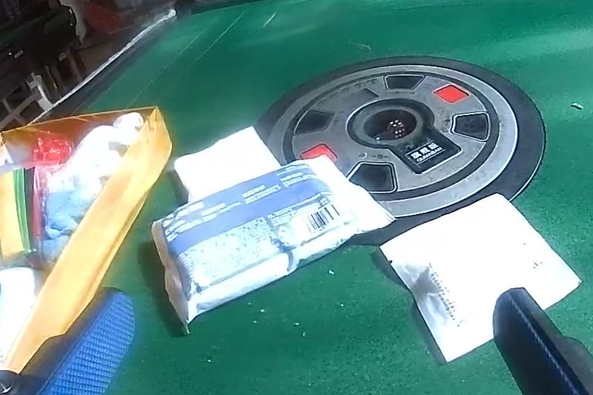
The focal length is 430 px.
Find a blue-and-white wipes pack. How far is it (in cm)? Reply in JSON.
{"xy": [265, 237], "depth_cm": 22.3}
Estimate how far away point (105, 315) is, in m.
0.094
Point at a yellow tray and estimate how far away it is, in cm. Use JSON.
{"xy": [112, 202], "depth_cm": 27.0}
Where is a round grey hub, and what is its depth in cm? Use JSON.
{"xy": [402, 134], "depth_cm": 30.1}
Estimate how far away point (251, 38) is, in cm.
52.4
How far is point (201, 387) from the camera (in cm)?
18.2
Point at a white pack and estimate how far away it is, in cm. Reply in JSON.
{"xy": [223, 162], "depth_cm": 31.2}
